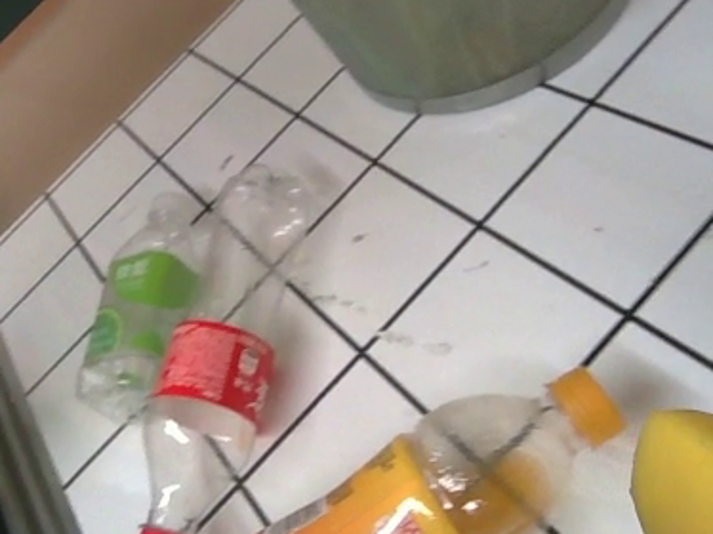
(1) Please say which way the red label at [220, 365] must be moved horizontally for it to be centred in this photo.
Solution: right
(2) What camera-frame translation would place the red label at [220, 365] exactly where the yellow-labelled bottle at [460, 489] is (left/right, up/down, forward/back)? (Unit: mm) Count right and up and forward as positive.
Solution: 100, -23, -108
